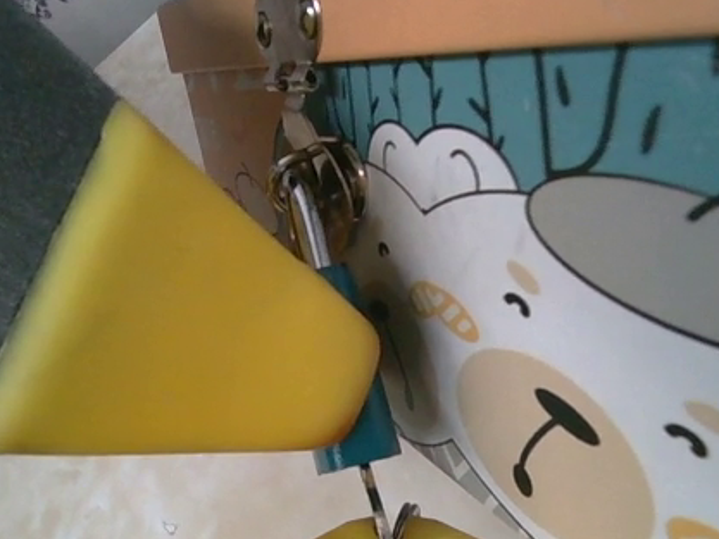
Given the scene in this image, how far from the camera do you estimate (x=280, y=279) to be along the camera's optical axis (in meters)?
0.07

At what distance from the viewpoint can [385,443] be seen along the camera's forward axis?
0.09 meters

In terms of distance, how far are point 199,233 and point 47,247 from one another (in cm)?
1.4

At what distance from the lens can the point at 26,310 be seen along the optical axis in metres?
0.06

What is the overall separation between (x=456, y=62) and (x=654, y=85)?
0.075ft

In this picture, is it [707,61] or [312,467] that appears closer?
[707,61]

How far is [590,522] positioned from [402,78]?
0.05 metres

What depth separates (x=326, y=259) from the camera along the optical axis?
9.2 cm

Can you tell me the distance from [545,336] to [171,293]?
0.04m

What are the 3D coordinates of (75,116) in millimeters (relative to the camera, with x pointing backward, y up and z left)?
(-65, 14, 27)

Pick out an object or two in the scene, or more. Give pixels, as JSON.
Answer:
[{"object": "thin key", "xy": [375, 498]}]

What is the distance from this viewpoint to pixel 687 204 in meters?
0.04

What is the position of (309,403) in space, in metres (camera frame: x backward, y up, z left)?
(-0.076, -0.015, 0.006)

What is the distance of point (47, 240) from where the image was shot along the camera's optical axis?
0.06m

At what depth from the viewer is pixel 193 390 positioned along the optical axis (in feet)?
0.23

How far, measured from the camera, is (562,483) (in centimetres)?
7.0

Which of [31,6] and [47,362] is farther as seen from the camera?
[31,6]

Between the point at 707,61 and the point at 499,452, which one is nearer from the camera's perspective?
the point at 707,61
